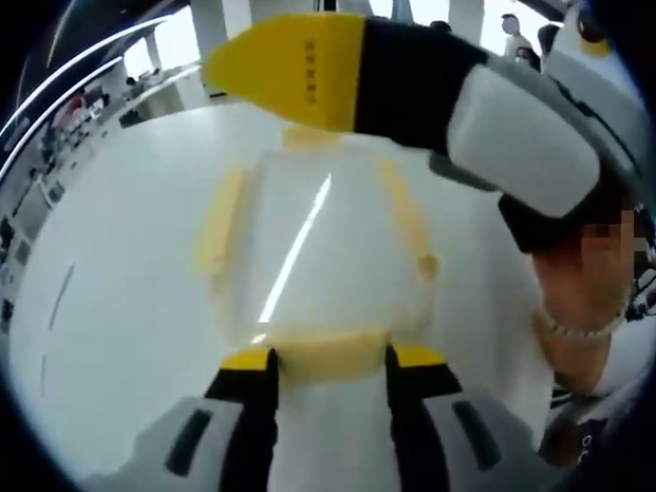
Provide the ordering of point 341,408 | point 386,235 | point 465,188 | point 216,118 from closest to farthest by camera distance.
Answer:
1. point 341,408
2. point 386,235
3. point 465,188
4. point 216,118

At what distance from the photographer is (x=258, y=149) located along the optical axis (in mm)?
242

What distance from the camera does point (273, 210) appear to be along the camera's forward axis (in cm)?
18.1

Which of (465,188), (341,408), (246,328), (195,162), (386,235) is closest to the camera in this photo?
(341,408)

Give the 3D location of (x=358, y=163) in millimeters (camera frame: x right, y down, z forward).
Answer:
(31, -85, 217)

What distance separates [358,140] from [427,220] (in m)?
0.134

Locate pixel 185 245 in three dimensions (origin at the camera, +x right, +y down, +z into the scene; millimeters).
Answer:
(-123, 0, 164)

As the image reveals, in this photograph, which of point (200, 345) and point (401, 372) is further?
point (200, 345)

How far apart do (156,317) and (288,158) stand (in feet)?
0.653

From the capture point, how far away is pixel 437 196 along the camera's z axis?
189mm

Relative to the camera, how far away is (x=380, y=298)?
0.436ft

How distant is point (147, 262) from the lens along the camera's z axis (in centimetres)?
15.5

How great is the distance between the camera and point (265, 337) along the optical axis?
0.383 ft

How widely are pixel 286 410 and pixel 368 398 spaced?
4.6cm

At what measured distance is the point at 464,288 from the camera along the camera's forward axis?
0.137 metres

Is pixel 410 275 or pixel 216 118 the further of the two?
pixel 216 118

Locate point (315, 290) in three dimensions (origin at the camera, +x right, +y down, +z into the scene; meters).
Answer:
(-0.008, 0.027, 0.131)

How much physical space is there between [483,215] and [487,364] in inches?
5.42

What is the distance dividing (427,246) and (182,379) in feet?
0.659

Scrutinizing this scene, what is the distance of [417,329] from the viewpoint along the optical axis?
12.3 centimetres

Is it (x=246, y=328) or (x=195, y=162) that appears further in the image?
(x=195, y=162)

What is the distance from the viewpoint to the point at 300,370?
110 millimetres
